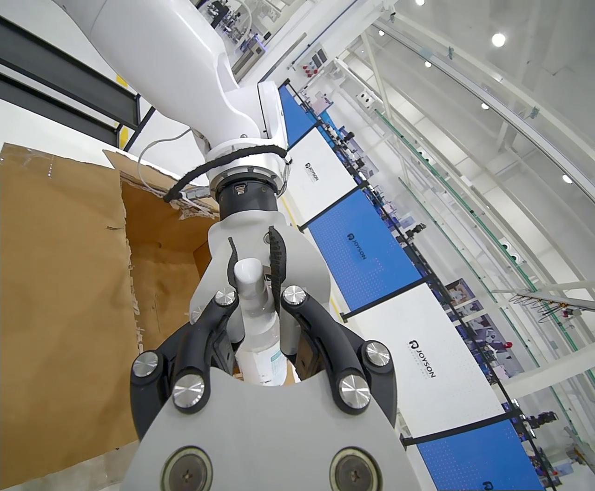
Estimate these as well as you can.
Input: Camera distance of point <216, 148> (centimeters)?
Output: 22.3 cm or so.
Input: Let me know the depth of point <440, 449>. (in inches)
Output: Maybe 83.2 in.
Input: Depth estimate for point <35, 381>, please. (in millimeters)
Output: 156 mm, roughly.
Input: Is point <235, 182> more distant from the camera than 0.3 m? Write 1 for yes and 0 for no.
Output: 0
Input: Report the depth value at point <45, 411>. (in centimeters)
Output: Roughly 15.2 cm from the viewpoint.
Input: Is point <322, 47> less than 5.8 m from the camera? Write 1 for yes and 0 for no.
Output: 1
